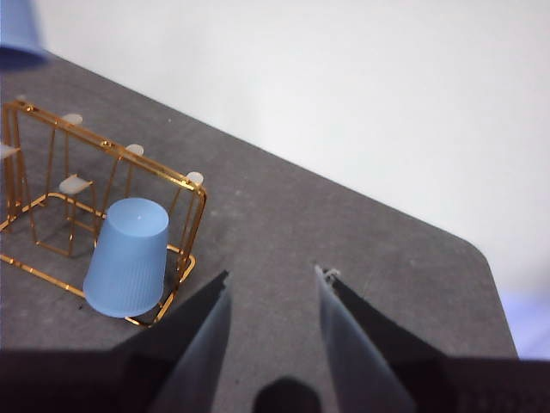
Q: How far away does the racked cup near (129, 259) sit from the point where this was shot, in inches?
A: 14.3in
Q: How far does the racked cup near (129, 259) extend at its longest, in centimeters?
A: 12.6cm
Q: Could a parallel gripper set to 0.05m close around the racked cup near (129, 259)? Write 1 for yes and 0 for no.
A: 0
